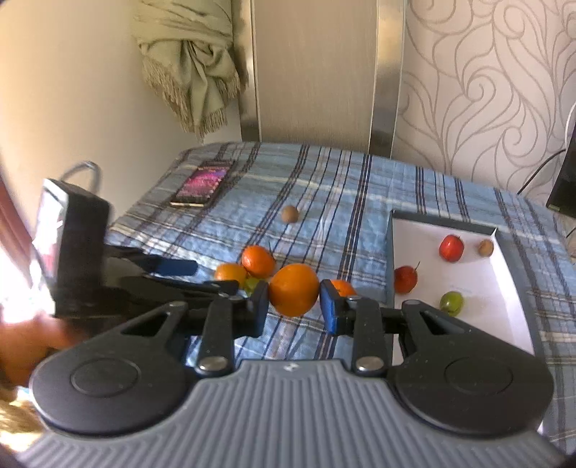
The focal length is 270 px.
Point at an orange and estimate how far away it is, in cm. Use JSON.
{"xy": [259, 262], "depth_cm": 28.8}
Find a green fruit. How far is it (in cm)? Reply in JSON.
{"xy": [453, 301], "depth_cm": 23.2}
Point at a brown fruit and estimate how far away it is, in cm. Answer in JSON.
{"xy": [288, 213], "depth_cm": 37.7}
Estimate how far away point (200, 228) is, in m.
0.377
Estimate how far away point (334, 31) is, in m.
0.459
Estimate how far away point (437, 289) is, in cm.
27.5
